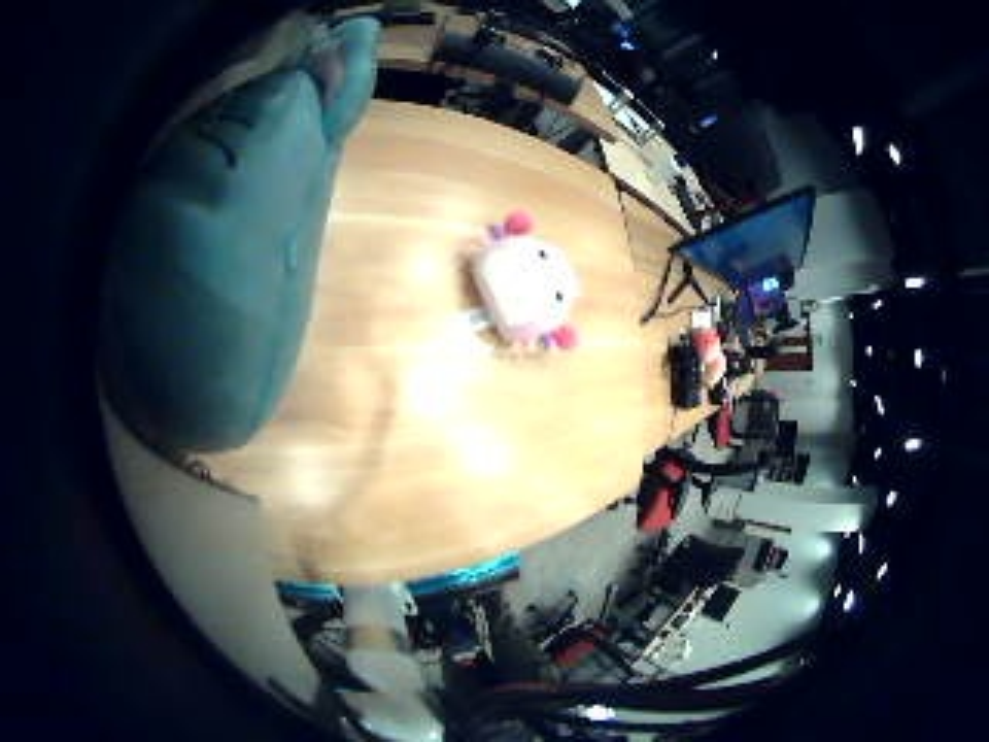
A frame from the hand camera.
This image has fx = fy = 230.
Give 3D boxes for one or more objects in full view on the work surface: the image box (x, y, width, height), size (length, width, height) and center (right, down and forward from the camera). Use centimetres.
- white pink plush toy: [470, 210, 111, 139], [17.7, 9.9, 9.1], [2.7, -10.0, 26.1] cm

